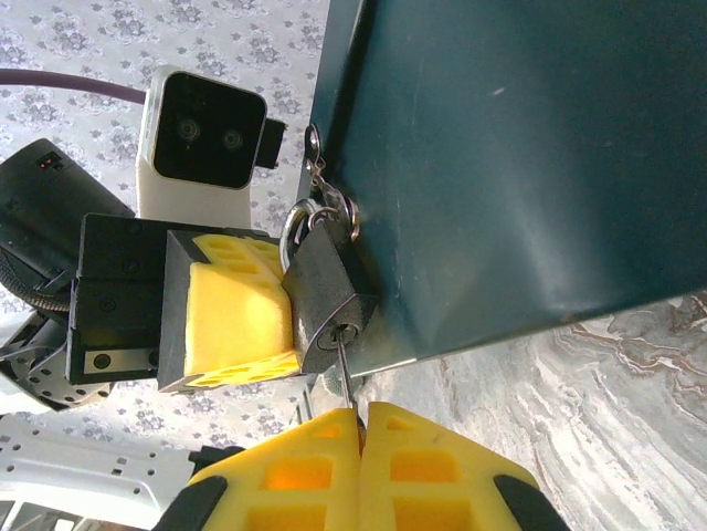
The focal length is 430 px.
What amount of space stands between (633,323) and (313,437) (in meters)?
0.20

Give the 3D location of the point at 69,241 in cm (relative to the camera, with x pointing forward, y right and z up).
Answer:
(21.7, -14.5, 1.2)

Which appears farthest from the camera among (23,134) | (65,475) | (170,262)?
(23,134)

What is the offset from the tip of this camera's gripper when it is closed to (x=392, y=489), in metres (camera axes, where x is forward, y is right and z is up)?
(-0.033, 0.004, 0.004)

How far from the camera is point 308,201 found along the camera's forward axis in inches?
5.29

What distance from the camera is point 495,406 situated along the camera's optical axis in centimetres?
28.3

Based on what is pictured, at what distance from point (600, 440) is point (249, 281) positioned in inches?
7.28

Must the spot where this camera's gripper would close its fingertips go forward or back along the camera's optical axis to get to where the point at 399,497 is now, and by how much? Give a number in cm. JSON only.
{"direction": "back", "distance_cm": 3.4}

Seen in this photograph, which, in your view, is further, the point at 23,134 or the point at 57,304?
the point at 23,134

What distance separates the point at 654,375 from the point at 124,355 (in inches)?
9.06

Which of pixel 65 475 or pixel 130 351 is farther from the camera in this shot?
pixel 65 475

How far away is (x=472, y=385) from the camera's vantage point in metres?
0.32

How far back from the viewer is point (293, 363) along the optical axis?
14.0cm

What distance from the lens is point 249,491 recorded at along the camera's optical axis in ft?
0.20

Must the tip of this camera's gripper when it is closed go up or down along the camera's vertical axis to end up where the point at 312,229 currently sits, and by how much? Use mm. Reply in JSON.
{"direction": "up", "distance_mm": 46}

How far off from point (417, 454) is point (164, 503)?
41.9 centimetres

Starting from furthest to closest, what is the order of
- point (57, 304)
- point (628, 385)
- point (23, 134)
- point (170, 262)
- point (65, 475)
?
point (23, 134), point (65, 475), point (57, 304), point (628, 385), point (170, 262)

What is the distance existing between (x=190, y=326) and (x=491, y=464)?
9.4cm

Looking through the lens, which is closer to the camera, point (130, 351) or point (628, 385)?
point (130, 351)

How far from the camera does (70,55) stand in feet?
2.10

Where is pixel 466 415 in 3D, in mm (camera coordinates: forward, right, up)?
(308, 80, -107)

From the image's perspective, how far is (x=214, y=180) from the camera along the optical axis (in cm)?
18.6

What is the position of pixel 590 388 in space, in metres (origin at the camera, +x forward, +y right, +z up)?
(0.221, 0.122, -0.063)

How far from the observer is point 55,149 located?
223 millimetres

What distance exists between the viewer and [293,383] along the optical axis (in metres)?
0.77

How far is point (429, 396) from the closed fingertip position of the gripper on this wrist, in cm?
28.8

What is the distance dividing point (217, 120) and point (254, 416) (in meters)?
0.68
